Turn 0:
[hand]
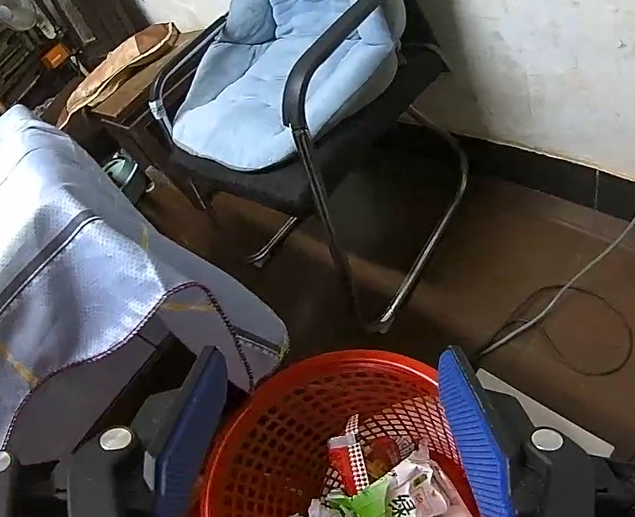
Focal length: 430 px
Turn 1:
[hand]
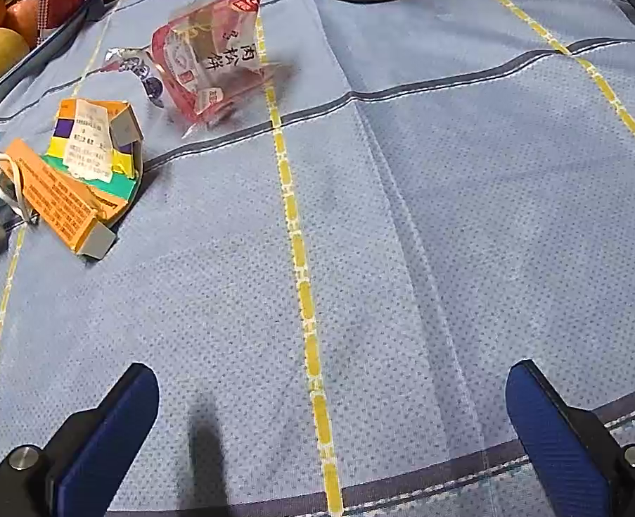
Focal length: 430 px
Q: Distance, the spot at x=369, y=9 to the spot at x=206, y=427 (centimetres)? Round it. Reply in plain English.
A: Taking depth into account, the spot at x=369, y=9 and the spot at x=206, y=427 are 26 centimeters apart.
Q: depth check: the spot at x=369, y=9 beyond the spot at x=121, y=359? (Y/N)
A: Y
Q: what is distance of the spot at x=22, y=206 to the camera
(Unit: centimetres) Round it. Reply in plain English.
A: The depth of the spot at x=22, y=206 is 19 centimeters.
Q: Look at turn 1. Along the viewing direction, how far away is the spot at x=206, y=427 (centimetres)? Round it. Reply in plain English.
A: In camera coordinates, the spot at x=206, y=427 has a depth of 13 centimeters.
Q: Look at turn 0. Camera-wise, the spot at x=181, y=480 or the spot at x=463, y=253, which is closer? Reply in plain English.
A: From the camera's viewpoint, the closer of the spot at x=181, y=480 and the spot at x=463, y=253 is the spot at x=181, y=480.
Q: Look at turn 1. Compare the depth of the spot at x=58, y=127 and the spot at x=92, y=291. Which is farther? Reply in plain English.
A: When the spot at x=58, y=127 and the spot at x=92, y=291 are compared by camera distance, the farther is the spot at x=58, y=127.
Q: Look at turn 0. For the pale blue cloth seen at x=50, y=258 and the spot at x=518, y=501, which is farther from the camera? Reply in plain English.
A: Of the pale blue cloth seen at x=50, y=258 and the spot at x=518, y=501, the camera is farther from the pale blue cloth seen at x=50, y=258.
